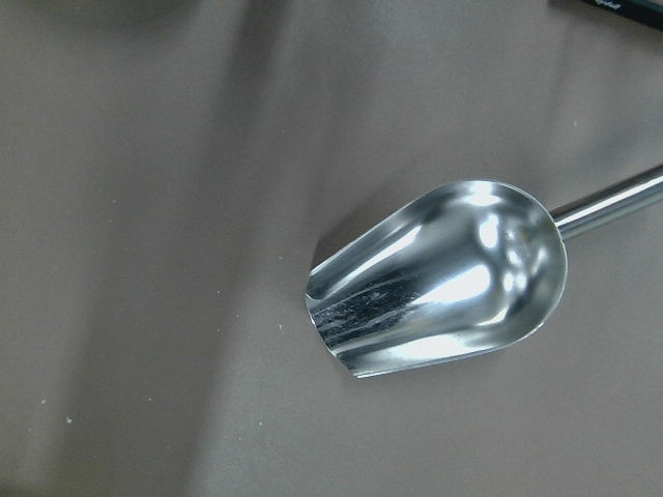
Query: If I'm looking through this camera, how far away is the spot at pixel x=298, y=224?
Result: 29.6 cm
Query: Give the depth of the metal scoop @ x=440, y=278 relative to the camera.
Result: 28.3 cm
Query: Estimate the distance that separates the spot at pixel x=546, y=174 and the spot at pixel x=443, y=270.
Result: 9.4 cm
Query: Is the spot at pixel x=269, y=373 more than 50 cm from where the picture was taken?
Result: no
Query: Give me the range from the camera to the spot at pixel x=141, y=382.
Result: 29.8 cm
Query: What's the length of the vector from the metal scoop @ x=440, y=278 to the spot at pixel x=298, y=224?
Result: 9.2 cm
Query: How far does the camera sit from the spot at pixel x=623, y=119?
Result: 30.2 cm
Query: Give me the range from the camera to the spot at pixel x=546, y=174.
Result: 30.2 cm
